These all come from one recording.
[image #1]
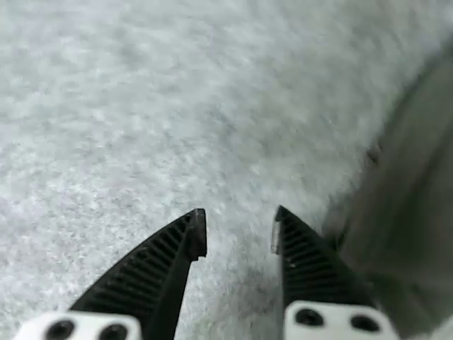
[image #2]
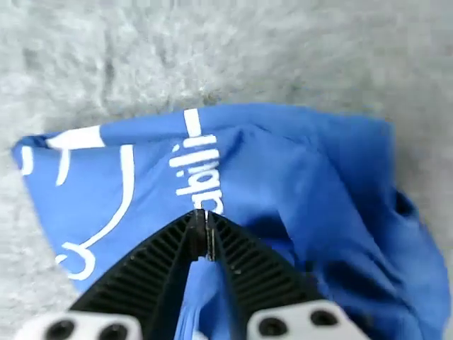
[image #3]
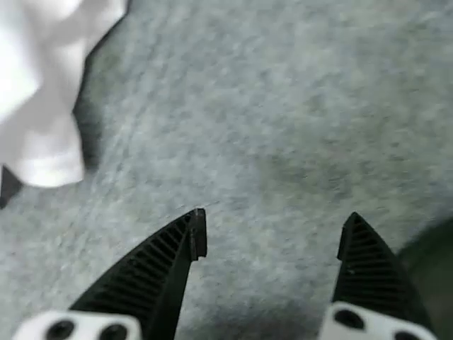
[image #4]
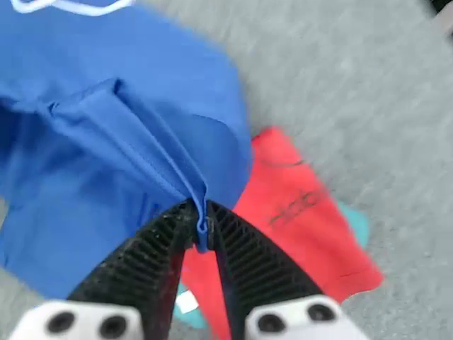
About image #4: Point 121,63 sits 234 mm from the camera.
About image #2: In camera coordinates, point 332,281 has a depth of 146 mm.
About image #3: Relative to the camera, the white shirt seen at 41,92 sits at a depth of 148 mm.
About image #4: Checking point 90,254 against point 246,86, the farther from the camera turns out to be point 246,86.
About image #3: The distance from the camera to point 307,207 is 192 mm.
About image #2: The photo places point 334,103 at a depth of 138 mm.
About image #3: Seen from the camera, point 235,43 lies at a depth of 173 mm.
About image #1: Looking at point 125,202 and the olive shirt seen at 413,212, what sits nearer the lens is the olive shirt seen at 413,212.
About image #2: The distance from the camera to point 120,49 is 130 mm.
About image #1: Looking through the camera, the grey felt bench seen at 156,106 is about 153 mm away.
